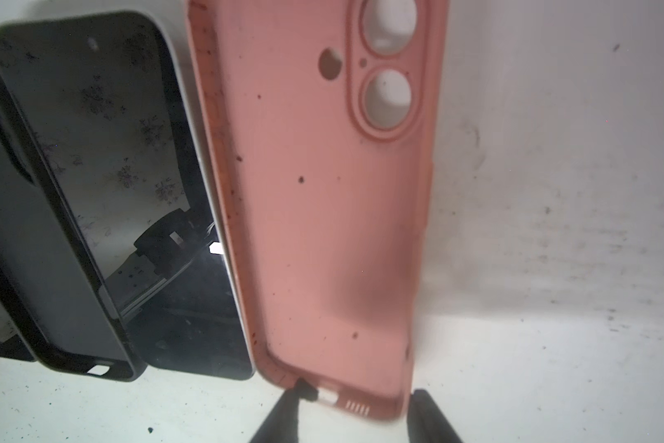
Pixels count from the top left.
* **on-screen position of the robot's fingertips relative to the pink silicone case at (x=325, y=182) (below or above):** Below.
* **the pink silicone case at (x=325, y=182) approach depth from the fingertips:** 1.4 inches.
